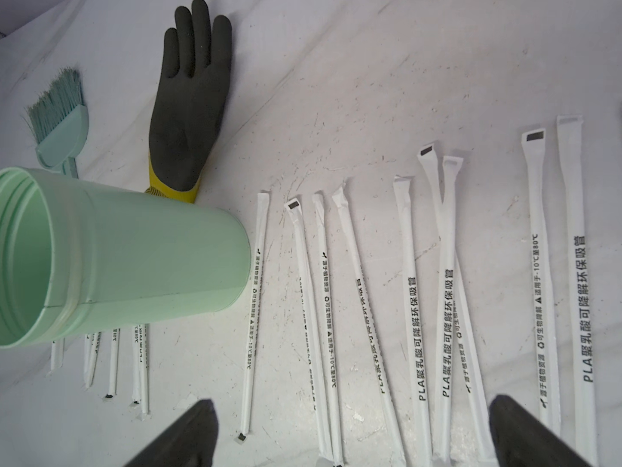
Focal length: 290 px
### Could you tell me the side and height adjustment to line the gripper up with the mint-green cup at <87, 257>? Tell me briefly.
158 millimetres to the left and 7 millimetres up.

### How far does the hand have to reach forward to get level with the mint-green cup at <87, 257>? Tell me briefly.
Close to 89 millimetres.

